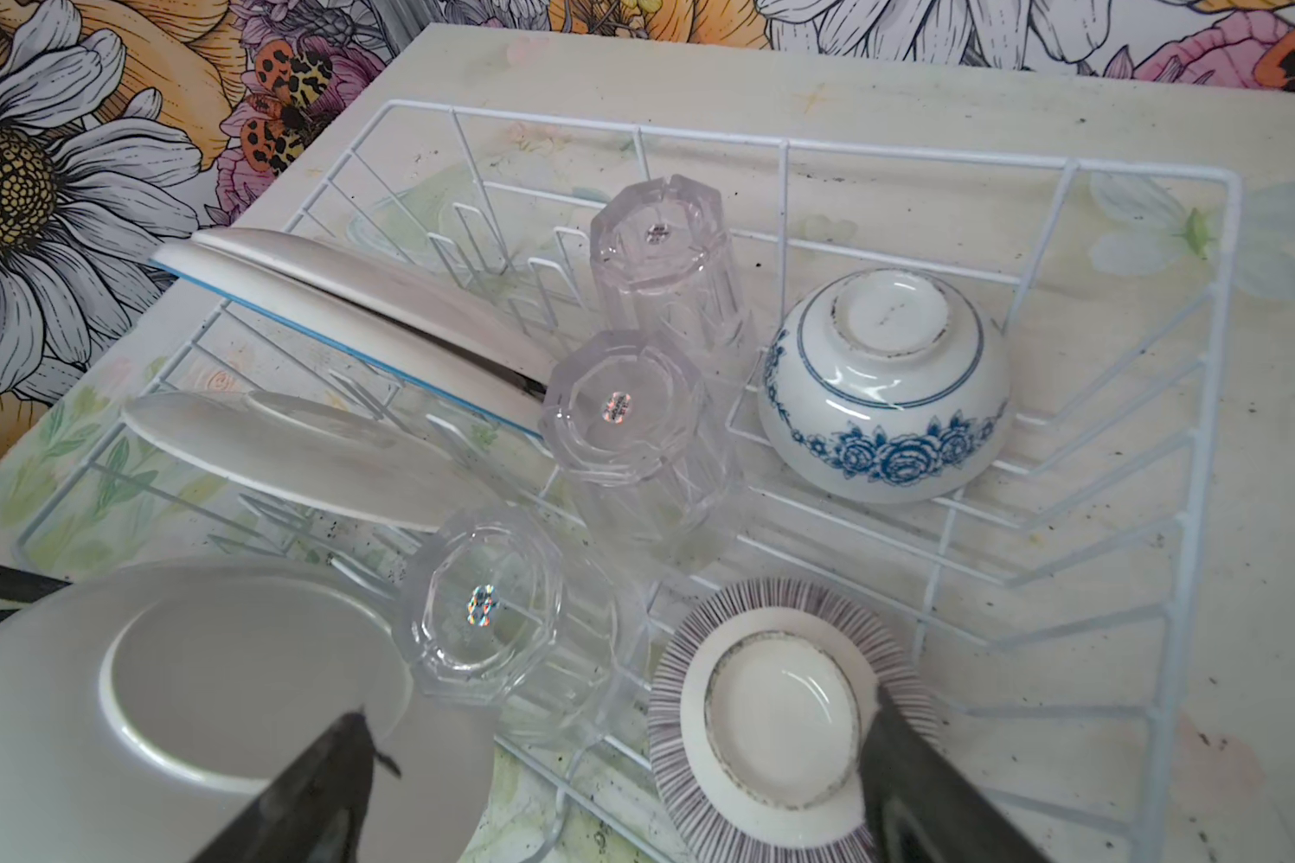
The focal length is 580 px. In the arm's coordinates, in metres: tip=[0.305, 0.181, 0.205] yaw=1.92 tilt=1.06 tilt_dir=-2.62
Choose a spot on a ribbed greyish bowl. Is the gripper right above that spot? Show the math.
Ribbed greyish bowl: at (781, 726)
Spot straight below the gripper: (714, 776)
Gap right in the image ≈ 0.022 m
Gap up in the image ≈ 0.012 m
Image right, in the arm's axes = (cos(yaw), sin(yaw)) = (cos(1.92), sin(1.92)) = (-0.342, 0.940)
Image up, in the arm's axes = (-sin(yaw), cos(yaw)) = (-0.940, -0.342)
Move = gap right · image right + gap up · image up = 0.022 · (-0.342, 0.940) + 0.012 · (-0.940, -0.342) = (-0.019, 0.017) m
Target = tip + move = (0.305, 0.181) + (-0.019, 0.017) = (0.286, 0.198) m
Distance to move = √((-0.019)² + 0.017²) = 0.025 m
Lined up (within 0.02 m)? 0.025 ≥ 0.02, so no
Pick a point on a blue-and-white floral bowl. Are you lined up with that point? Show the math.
Blue-and-white floral bowl: at (883, 393)
Spot straight below the gripper: (714, 776)
Gap right in the image ≈ 0.081 m
Gap up in the image ≈ 0.127 m
Image right, in the arm's axes = (cos(yaw), sin(yaw)) = (cos(1.92), sin(1.92)) = (-0.342, 0.940)
Image up, in the arm's axes = (-sin(yaw), cos(yaw)) = (-0.940, -0.342)
Move = gap right · image right + gap up · image up = 0.081 · (-0.342, 0.940) + 0.127 · (-0.940, -0.342) = (-0.147, 0.033) m
Target = tip + move = (0.305, 0.181) + (-0.147, 0.033) = (0.158, 0.214) m
Distance to move = √((-0.147)² + 0.033²) = 0.151 m
Lined up (within 0.02 m)? 0.151 ≥ 0.02, so no
